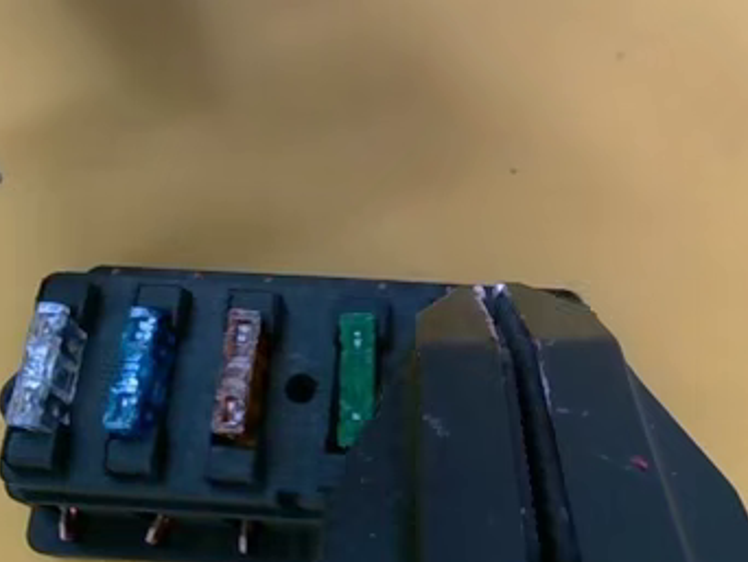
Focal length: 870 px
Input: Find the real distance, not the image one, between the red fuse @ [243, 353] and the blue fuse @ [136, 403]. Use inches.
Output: 0.7in.
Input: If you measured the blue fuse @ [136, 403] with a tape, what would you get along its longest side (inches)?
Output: 0.8in.
